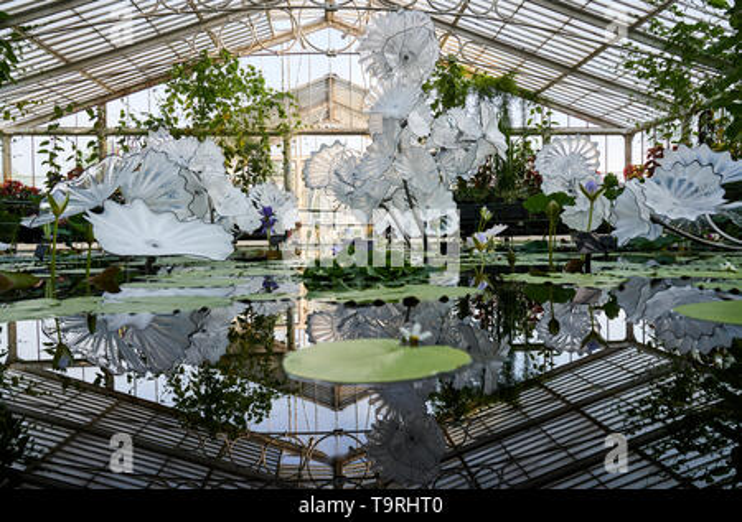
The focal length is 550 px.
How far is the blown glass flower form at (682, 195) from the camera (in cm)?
172.7
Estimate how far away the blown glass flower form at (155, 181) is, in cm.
203.1
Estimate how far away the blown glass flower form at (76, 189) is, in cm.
196.4
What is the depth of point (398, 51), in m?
2.19
